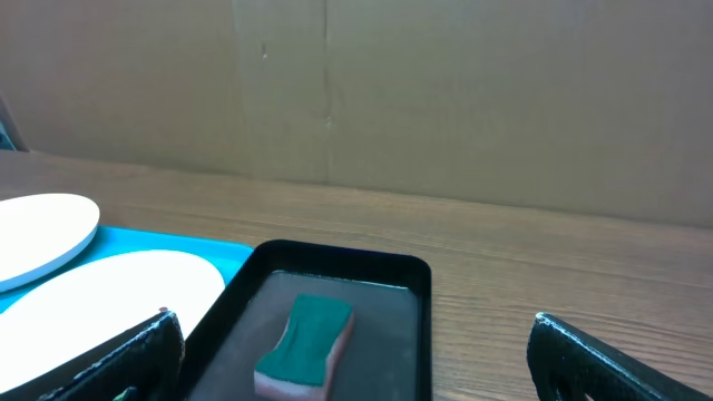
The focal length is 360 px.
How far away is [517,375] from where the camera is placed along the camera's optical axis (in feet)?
0.978

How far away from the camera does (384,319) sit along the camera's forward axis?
0.350m

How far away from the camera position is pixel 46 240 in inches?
17.76

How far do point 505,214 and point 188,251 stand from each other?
0.460 metres

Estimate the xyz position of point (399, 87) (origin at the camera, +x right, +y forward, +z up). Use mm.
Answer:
(70, 550, 170)

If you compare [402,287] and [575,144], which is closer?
[402,287]

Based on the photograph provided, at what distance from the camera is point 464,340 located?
332mm

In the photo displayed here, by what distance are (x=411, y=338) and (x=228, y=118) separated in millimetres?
496

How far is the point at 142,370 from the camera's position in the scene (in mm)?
78

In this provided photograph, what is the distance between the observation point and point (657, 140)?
499 millimetres

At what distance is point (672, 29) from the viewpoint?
0.441 meters

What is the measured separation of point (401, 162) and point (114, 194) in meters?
0.481

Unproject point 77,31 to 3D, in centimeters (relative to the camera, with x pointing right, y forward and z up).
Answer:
(-49.8, 64.6, 30.2)

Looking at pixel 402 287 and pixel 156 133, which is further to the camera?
pixel 156 133

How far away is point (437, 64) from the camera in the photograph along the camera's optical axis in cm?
52.3

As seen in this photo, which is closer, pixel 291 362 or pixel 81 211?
pixel 291 362

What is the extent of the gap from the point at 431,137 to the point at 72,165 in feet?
2.293

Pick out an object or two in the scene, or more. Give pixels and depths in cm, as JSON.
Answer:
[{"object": "sponge", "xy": [303, 342], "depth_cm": 28.8}]
